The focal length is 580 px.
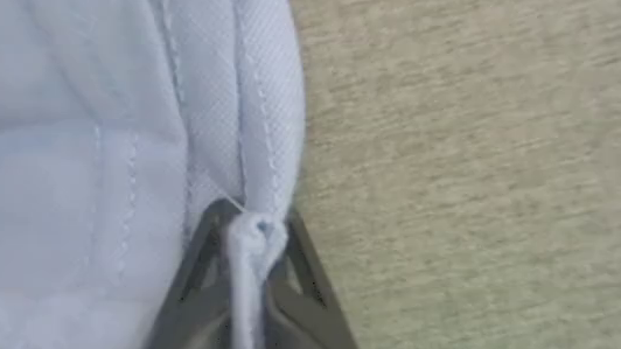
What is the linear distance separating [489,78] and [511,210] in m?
0.02

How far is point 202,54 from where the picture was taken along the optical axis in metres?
0.10

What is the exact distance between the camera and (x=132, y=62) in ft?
0.33

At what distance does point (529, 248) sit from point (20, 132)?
9.5cm

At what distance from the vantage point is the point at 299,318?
78 mm

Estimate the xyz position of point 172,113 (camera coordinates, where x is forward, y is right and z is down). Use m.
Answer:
(0.103, -0.025, -0.011)

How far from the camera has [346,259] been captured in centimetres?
10.1

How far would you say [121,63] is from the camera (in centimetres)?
9.9

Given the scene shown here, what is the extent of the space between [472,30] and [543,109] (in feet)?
0.06

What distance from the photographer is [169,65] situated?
0.10 metres

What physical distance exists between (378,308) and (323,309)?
0.88 inches

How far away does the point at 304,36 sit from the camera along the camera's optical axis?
0.343 ft

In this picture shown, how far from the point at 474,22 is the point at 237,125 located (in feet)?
0.15

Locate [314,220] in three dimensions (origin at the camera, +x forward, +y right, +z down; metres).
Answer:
(0.101, 0.001, 0.008)

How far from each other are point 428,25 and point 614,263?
0.165 feet

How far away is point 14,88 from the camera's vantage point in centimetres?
10.0

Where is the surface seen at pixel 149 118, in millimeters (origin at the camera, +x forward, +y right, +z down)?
(104, -29, -10)

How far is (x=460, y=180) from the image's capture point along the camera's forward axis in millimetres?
103
